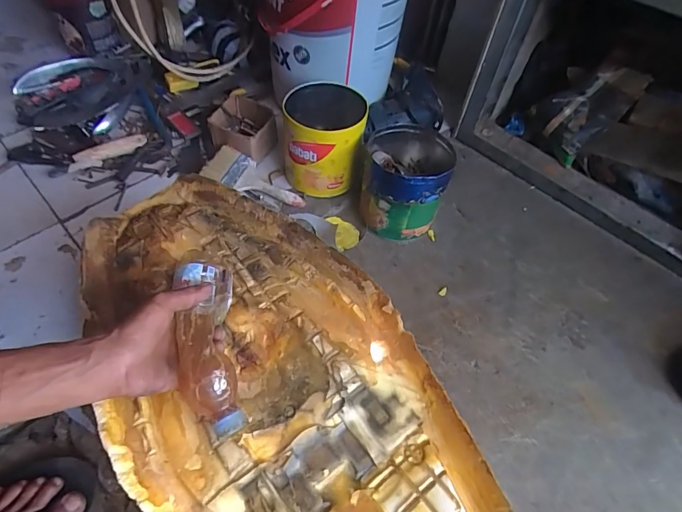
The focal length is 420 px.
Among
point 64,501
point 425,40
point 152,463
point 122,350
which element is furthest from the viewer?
point 425,40

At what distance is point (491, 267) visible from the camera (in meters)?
0.767

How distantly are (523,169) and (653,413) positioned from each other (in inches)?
19.67

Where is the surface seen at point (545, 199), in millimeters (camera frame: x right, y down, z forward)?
(417, -115, 874)

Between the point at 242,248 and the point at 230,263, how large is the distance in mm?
30

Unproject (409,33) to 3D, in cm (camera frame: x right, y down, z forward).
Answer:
(17.5, -57.4, 108.6)

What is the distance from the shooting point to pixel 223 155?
78.2 cm

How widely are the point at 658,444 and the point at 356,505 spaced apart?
1.495 ft

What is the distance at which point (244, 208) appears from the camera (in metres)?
0.579

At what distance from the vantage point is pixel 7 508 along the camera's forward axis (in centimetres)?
46.0

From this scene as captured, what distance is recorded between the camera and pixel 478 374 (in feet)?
2.101

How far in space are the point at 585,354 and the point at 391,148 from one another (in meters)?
0.473

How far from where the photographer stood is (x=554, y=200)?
87.0cm

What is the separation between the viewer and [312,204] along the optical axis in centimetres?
79.8

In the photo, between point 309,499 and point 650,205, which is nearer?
point 309,499

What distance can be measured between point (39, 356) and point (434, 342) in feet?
1.702

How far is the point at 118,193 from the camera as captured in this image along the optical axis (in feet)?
2.509

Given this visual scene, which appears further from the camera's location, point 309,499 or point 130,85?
point 130,85

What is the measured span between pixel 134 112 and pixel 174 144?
0.119 metres

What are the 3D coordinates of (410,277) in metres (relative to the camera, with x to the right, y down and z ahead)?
(0.121, 0.038, 0.739)

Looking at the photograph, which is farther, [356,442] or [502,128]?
[502,128]

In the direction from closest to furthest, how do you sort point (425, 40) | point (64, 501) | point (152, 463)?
point (152, 463)
point (64, 501)
point (425, 40)

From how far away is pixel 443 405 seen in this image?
0.474 m
